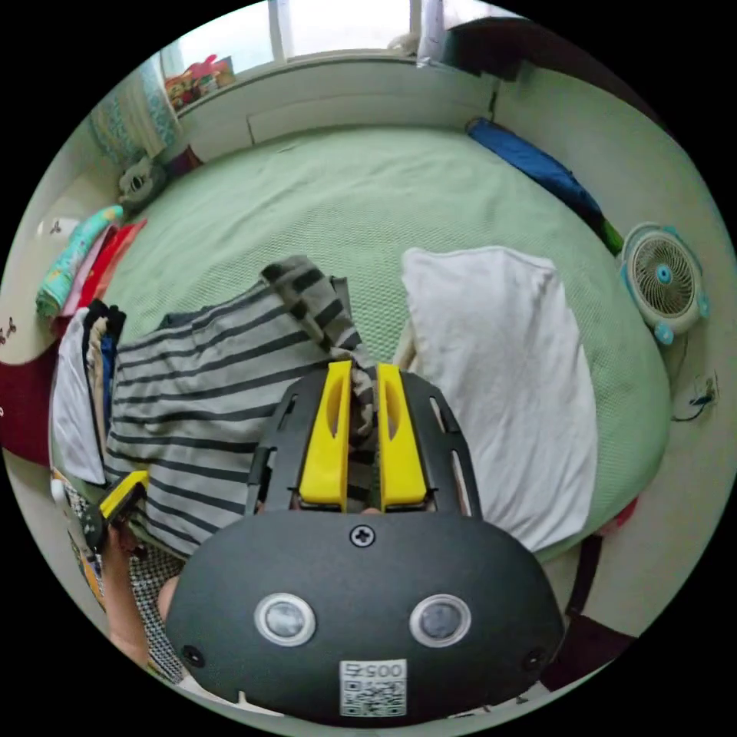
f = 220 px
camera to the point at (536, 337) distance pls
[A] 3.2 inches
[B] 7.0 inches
[B]
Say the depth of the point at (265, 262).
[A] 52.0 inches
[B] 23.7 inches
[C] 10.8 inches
[C]
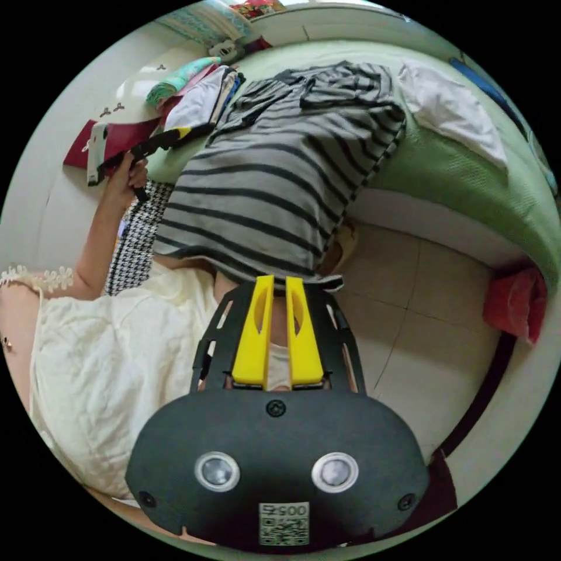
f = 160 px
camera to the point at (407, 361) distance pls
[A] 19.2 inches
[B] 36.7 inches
[A]
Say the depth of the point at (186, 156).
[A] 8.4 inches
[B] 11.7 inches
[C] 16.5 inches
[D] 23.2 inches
[C]
